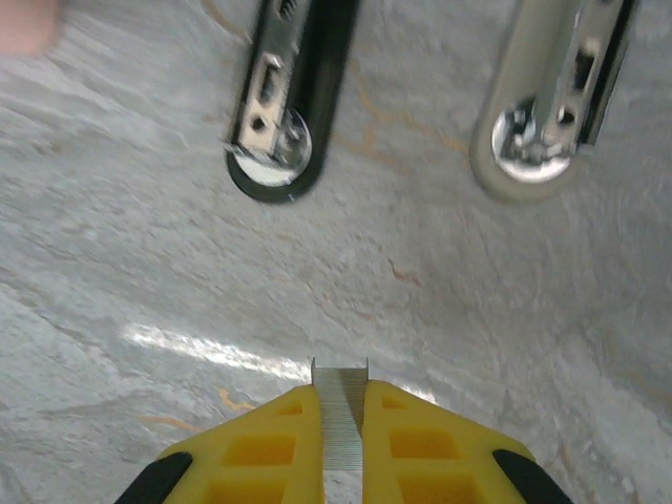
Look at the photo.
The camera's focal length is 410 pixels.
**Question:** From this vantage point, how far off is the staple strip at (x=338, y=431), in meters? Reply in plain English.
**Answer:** The estimated depth of the staple strip at (x=338, y=431) from the camera is 0.097 m.

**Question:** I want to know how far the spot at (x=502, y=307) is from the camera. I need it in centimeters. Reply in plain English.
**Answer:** Relative to the camera, the spot at (x=502, y=307) sits at a depth of 15.2 cm.

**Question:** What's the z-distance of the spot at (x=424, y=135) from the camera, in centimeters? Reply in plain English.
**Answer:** The camera is separated from the spot at (x=424, y=135) by 15.0 cm.

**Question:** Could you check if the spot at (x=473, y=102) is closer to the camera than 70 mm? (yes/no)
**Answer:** no

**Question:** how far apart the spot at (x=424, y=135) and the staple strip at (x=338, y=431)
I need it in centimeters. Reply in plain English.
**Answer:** The actual distance between the spot at (x=424, y=135) and the staple strip at (x=338, y=431) is close to 10.5 cm.

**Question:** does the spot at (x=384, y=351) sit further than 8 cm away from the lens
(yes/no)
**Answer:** yes

